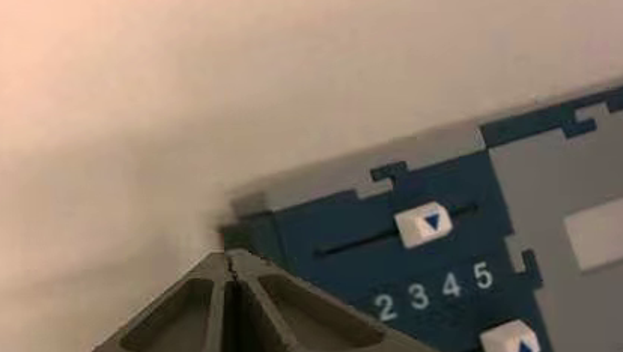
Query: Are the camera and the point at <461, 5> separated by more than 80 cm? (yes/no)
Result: no
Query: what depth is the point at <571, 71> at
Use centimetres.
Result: approx. 41.3 cm
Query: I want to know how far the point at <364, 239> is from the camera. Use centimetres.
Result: approx. 27.3 cm
